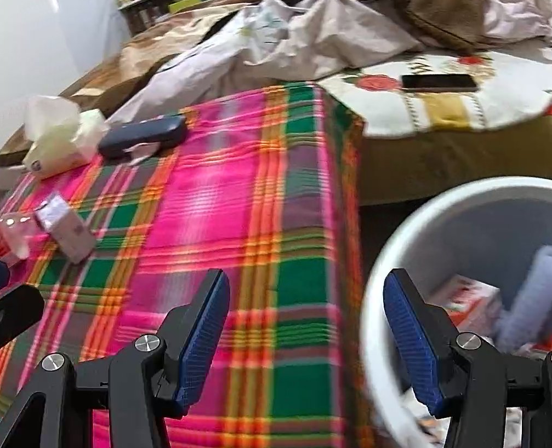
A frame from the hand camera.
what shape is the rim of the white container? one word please round
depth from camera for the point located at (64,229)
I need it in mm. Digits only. 279
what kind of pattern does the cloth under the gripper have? it has a plaid pattern of crossing stripes in pink, green and dark colours.
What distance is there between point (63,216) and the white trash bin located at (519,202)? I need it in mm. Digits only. 400
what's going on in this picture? gripper fingers are reaching over a cloth-covered surface with a few small items on it, next to a white round container with things inside.
